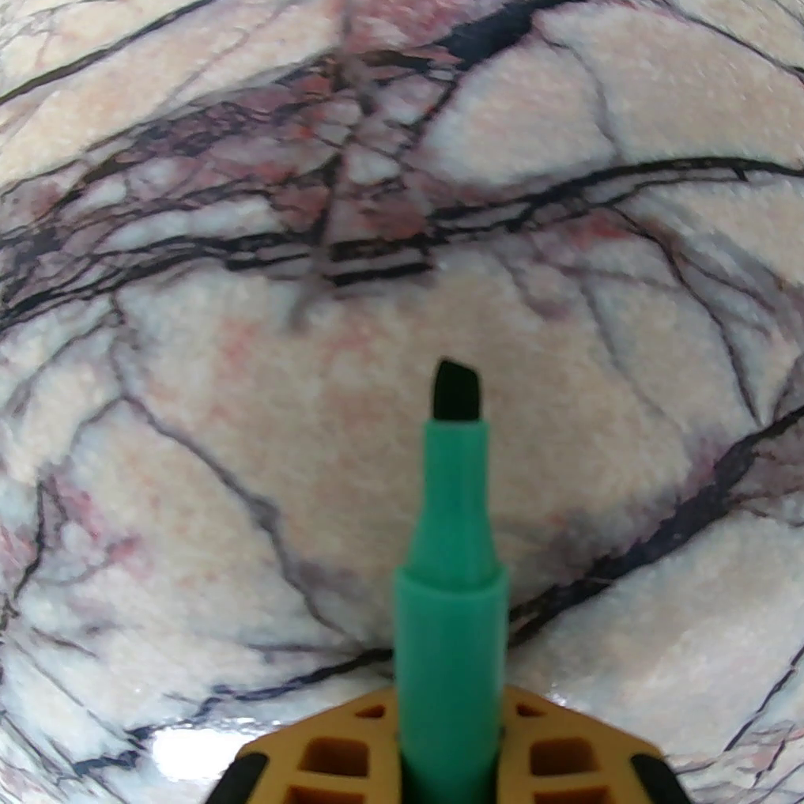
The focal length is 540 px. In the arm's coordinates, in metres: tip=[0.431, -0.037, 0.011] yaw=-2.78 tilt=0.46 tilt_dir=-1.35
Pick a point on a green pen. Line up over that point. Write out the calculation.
Green pen: pixel (448, 595)
Where the gripper would land: (464, 667)
Offset right in the picture ≈ -0.004 m
Offset up in the picture ≈ 0.028 m
Picture right, in the arm's axes = (cos(yaw), sin(yaw)) = (cos(-2.78), sin(-2.78)) = (-0.935, -0.354)
Picture up, in the arm's axes = (-sin(yaw), cos(yaw)) = (0.354, -0.935)
Move = offset right × picture right + offset up × picture up = -0.004 × (-0.935, -0.354) + 0.028 × (0.354, -0.935) = (0.014, -0.025) m
Target = tip + move = (0.431, -0.037) + (0.014, -0.025) = (0.445, -0.062) m
Length of the move = √(0.014² + (-0.025)²) = 0.029 m
Lined up before the move (within 0.02 m)? 0.029 ≥ 0.02, so no
